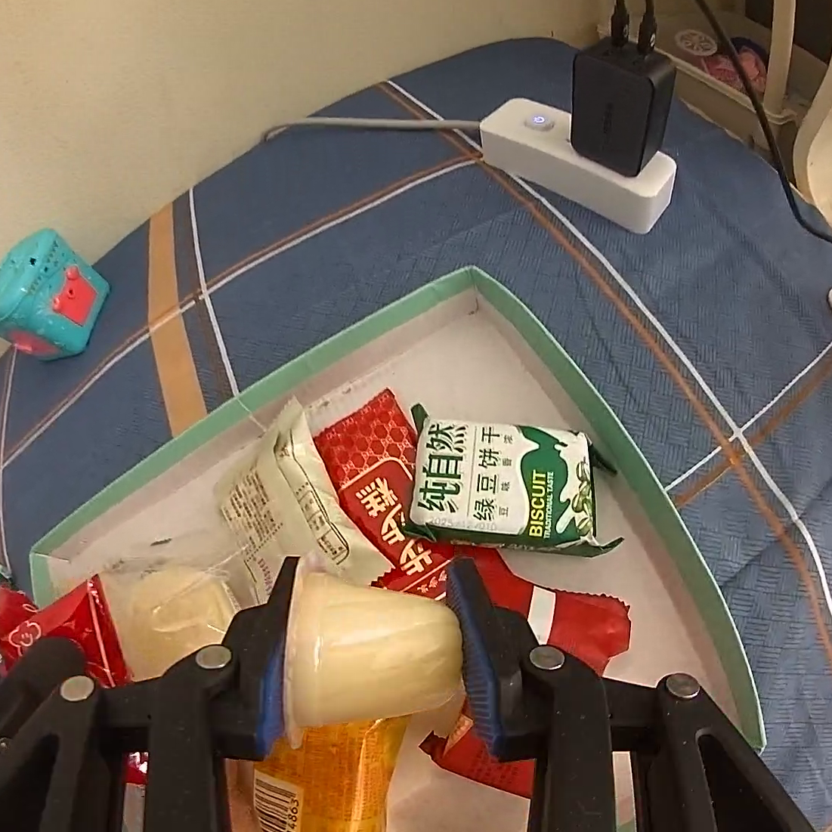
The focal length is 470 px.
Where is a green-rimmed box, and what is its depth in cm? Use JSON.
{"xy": [459, 347], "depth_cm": 20.8}
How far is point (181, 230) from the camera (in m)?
0.315
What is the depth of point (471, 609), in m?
0.093
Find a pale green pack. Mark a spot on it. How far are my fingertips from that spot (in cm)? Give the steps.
Where the fingertips would meet: at (377, 575), depth ≈ 12.9 cm
Pale green pack: at (488, 483), depth ≈ 14.9 cm
Forward = object depth - fingertip depth = 14.9 - 12.9 = 2.0 cm
Right of the fingertips ≈ 3.6 cm
Down from the fingertips ≈ -2.5 cm
Total distance = sqrt(forward^2 + right^2 + down^2) = sqrt(2.0^2 + 3.6^2 + (-2.5)^2) = 4.8 cm
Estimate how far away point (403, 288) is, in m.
0.228
